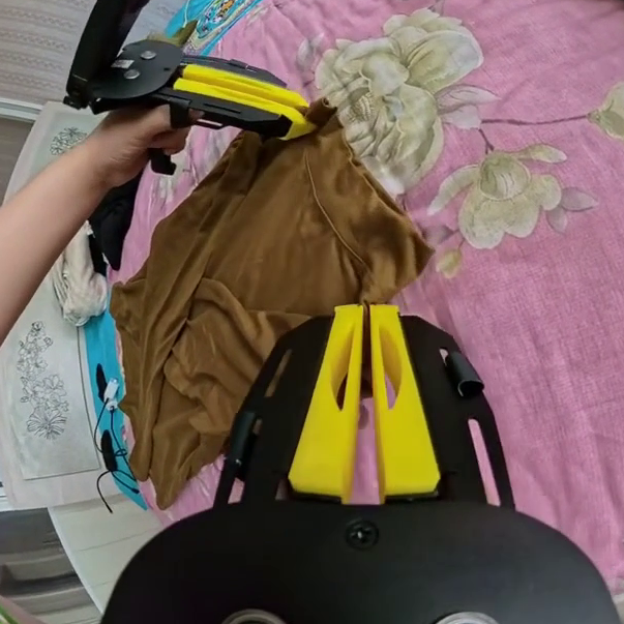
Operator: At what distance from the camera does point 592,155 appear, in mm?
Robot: That's 96 millimeters.
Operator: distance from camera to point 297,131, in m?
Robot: 0.227 meters or so.
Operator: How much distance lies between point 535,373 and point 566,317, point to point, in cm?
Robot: Best guess: 3.6 centimeters.
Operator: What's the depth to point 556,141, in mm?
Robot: Depth: 110 millimeters.
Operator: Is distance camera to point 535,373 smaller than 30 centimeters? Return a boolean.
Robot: True
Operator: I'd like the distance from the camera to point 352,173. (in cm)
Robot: Approximately 21.9 centimeters.
